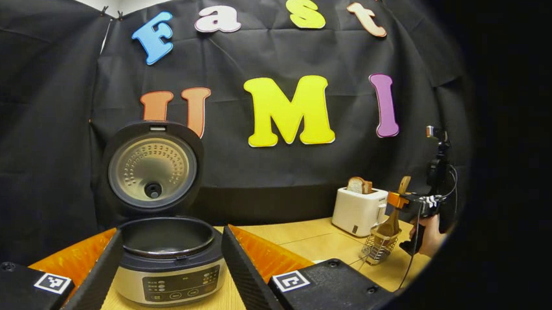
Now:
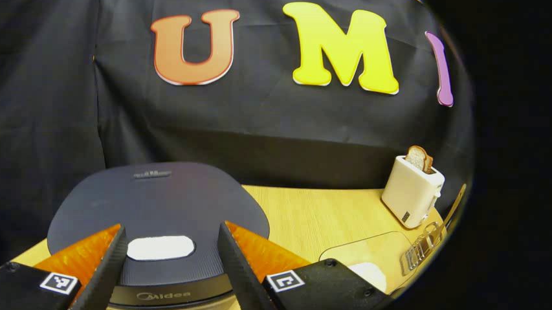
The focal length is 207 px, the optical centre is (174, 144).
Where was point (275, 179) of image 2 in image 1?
[239, 221]
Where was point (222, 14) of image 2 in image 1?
[197, 92]
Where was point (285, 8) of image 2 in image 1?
[245, 84]
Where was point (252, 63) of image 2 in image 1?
[217, 134]
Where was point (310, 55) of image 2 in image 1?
[261, 123]
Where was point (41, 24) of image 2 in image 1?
[48, 82]
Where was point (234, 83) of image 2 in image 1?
[204, 150]
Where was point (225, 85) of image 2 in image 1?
hidden
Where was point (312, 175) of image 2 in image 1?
[269, 214]
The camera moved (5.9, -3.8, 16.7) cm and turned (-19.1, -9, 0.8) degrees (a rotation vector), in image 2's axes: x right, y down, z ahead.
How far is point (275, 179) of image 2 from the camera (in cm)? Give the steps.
Match in image 1: (239, 221)
Lens distortion: too large to triangulate
Depth by eye ≈ 56.9 cm
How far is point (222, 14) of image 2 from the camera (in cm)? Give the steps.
Match in image 1: (197, 92)
Lens distortion: too large to triangulate
Depth by eye ≈ 50.9 cm
